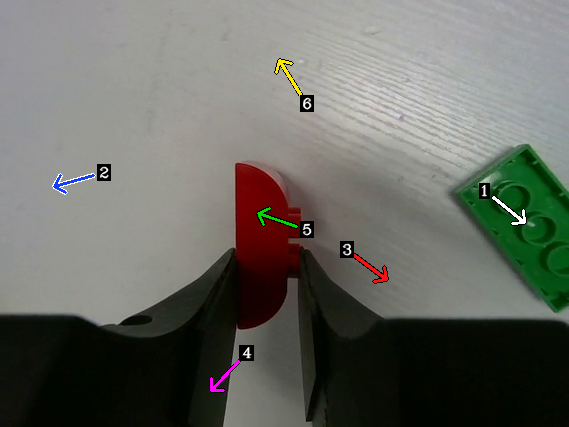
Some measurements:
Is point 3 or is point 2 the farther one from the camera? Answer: point 2
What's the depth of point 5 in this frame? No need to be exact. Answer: about 5 inches
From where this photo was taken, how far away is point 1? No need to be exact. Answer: about 6 inches
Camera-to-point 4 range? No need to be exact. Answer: about 3 inches
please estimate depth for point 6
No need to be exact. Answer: about 6 inches
